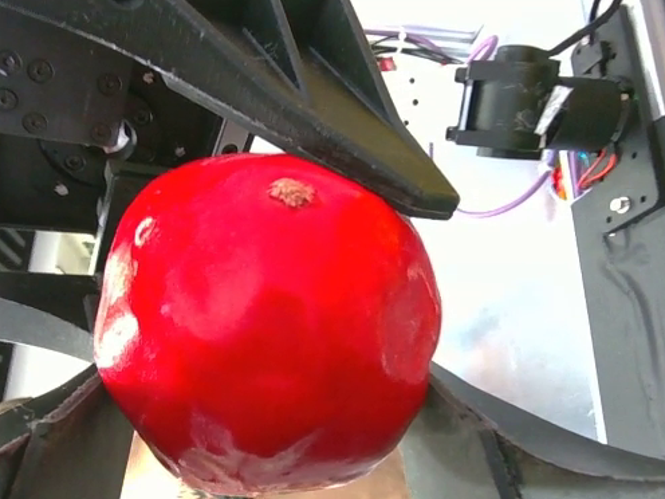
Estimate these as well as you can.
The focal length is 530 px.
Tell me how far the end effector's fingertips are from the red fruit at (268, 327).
The gap is 65mm.

